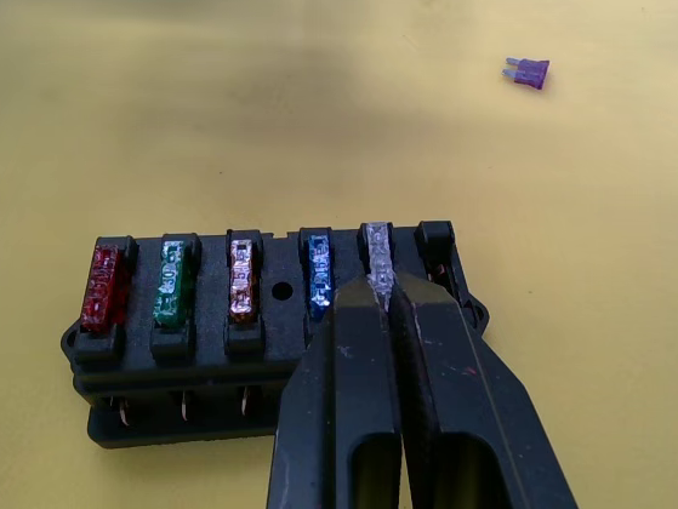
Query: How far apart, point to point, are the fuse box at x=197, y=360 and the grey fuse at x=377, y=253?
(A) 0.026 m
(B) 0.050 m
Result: (B)
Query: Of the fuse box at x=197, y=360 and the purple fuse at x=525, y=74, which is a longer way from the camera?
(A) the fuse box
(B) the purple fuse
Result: (B)
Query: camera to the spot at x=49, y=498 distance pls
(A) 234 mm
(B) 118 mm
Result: (B)
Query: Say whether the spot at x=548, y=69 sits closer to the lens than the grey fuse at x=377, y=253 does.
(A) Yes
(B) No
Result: (B)
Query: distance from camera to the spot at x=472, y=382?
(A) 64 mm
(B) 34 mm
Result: (A)
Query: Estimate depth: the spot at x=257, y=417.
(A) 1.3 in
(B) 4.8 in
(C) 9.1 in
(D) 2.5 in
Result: (B)
